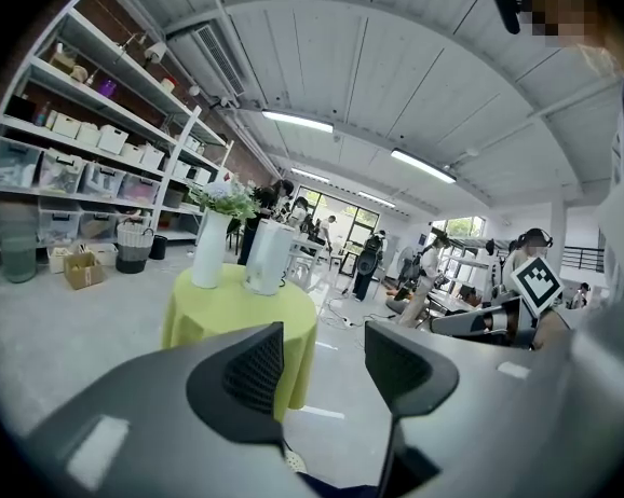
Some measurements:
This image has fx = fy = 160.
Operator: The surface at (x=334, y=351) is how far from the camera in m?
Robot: 1.28
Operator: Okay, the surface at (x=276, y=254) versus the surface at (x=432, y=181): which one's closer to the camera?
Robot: surface at (x=276, y=254)
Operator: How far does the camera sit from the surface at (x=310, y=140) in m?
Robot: 3.20
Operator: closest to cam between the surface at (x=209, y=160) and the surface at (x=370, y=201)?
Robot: surface at (x=209, y=160)
